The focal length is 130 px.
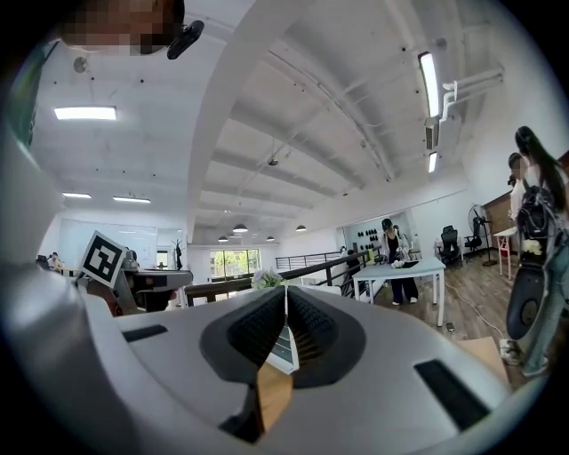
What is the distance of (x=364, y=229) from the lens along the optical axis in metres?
6.147

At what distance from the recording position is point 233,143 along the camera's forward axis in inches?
111.31

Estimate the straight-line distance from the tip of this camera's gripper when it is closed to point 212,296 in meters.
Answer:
0.978

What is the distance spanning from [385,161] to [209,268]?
319.18 inches

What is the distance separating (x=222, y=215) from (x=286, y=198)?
3280mm

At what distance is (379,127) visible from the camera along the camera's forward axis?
2.267 metres

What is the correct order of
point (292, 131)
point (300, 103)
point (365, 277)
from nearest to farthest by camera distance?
point (365, 277) < point (300, 103) < point (292, 131)

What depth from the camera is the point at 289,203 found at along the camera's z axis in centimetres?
629.2

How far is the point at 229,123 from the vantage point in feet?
7.334

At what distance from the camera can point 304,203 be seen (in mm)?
6802

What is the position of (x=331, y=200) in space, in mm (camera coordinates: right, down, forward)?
(2158, -1151, 6342)

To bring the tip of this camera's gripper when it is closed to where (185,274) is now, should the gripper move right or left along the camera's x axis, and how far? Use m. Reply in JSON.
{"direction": "left", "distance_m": 0.192}

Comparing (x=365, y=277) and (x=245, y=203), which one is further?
(x=245, y=203)

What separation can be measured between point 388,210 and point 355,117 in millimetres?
4127

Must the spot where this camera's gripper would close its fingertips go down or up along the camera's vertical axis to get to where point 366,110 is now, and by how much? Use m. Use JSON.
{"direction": "up", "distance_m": 2.249}

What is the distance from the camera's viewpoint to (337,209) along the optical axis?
20.095 feet

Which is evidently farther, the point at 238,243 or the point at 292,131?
the point at 238,243

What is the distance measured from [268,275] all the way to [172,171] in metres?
4.546

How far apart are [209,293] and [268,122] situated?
2959 mm

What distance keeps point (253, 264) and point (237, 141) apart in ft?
17.651

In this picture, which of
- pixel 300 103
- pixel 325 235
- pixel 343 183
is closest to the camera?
pixel 300 103

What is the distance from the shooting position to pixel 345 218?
5.854m

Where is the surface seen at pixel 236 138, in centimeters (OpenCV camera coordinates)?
(-115.9, -198.0, 268.4)

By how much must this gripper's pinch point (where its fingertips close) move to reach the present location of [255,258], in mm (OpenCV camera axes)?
(-1577, 1675, 6417)

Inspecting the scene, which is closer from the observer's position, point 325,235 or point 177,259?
point 177,259

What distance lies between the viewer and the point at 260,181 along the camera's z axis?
15.399 ft

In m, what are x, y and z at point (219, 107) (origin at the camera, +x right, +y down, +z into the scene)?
(-0.472, -0.806, 0.698)
